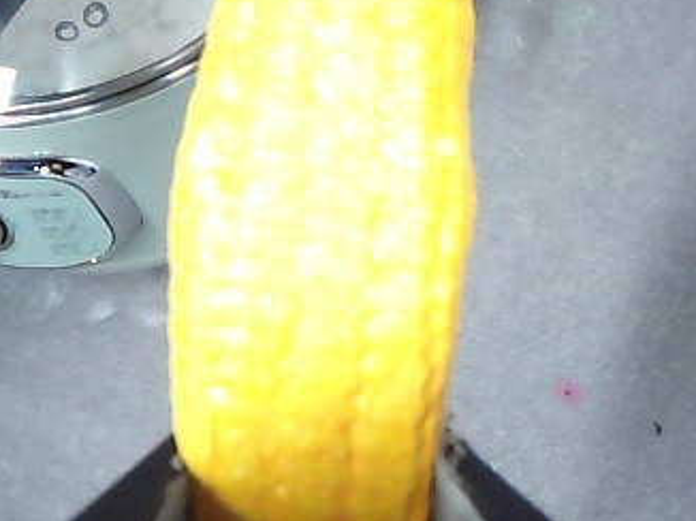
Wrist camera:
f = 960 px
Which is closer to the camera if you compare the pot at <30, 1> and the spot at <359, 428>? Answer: spot at <359, 428>
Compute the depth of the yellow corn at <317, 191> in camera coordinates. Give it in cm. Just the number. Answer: 10.7
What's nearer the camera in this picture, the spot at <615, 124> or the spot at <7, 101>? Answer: spot at <7, 101>
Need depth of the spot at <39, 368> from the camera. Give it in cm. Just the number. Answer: 41.4
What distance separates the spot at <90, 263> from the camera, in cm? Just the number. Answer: 37.7
